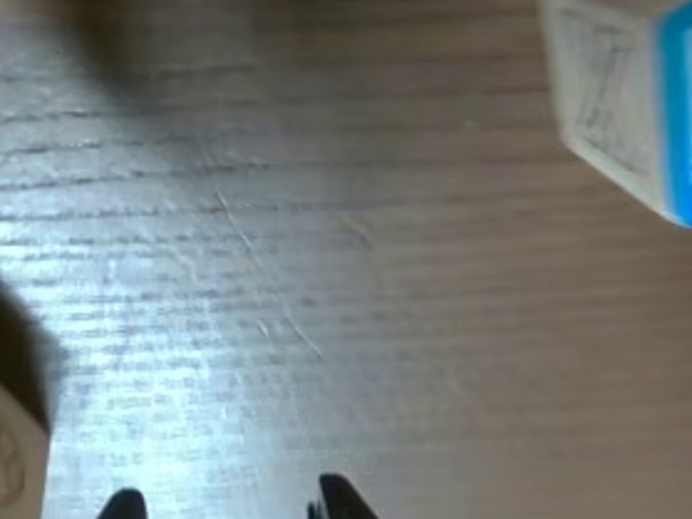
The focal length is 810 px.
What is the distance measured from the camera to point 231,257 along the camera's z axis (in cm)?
13.4

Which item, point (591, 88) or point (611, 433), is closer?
point (591, 88)

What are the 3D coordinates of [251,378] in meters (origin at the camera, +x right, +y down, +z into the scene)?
(-0.017, 0.022, 0.146)

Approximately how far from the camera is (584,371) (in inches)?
6.36

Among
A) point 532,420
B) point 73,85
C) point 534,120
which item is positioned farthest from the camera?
point 532,420

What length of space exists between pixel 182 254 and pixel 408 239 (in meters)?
0.038

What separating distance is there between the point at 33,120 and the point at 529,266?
3.44 inches

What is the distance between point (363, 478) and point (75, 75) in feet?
0.313

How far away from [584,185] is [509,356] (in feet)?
0.113

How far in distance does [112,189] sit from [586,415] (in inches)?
4.03

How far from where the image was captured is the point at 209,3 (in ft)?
0.376

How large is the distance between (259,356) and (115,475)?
37 mm

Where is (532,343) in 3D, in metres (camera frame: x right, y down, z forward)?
(0.033, 0.016, 0.156)

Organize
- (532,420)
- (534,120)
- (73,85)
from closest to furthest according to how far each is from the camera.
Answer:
(73,85)
(534,120)
(532,420)

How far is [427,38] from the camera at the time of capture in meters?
0.125

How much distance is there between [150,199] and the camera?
0.413 ft

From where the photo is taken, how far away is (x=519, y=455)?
16.8 cm

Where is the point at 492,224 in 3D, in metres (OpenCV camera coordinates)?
(0.024, -0.006, 0.142)

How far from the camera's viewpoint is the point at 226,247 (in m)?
0.133

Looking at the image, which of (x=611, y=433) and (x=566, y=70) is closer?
(x=566, y=70)

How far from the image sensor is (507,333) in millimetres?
153

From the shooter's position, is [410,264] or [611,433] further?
[611,433]

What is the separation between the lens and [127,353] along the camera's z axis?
138mm
